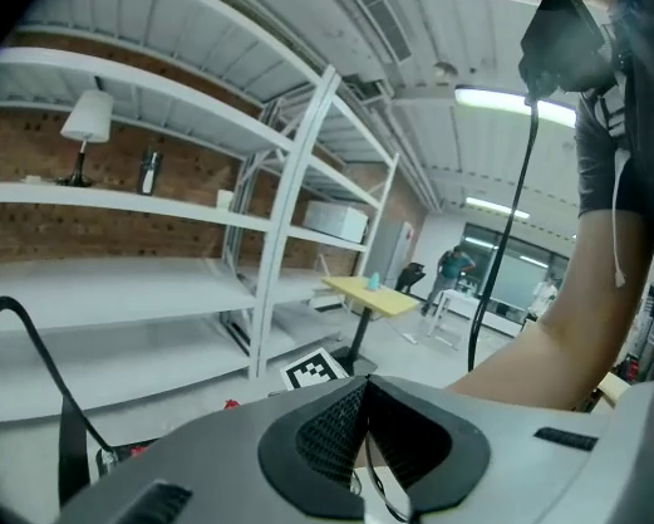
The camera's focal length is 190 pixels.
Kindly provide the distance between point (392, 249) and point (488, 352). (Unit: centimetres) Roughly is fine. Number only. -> 260
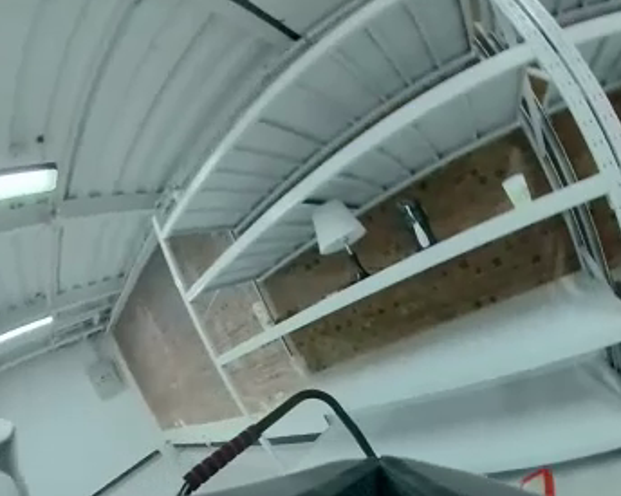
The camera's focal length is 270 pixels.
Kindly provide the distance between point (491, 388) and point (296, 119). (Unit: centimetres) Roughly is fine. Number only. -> 179
